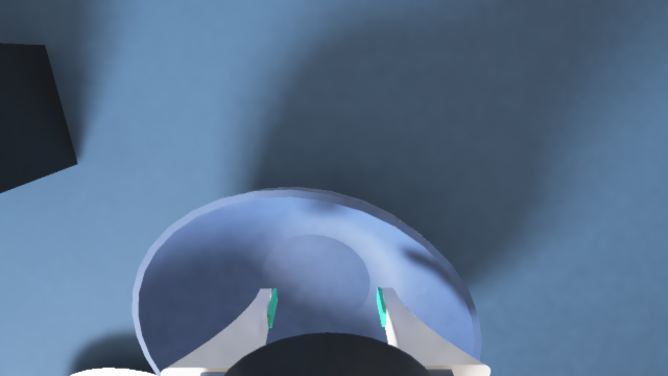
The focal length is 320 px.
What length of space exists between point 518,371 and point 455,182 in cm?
14.5

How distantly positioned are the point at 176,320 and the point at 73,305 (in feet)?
0.380

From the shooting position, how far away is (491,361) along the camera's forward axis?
214 millimetres

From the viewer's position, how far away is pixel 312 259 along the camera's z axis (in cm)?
19.2

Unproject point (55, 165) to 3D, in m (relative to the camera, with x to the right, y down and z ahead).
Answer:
(-0.149, -0.012, 0.173)

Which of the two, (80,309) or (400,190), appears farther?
(80,309)

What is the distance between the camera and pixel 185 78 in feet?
0.535

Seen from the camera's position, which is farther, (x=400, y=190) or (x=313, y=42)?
(x=400, y=190)

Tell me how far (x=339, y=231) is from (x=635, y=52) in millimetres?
157

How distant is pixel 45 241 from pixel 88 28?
0.143 metres

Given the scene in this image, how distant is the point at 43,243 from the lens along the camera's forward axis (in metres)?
0.213

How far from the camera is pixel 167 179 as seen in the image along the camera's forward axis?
18.6 cm

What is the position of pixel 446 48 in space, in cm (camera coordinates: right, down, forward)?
(5.1, -6.3, 14.6)

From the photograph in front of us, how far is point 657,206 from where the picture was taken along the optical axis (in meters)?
0.164

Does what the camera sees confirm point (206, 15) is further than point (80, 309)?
No

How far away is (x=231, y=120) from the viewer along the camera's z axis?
169mm

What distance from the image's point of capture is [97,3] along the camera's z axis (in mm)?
154

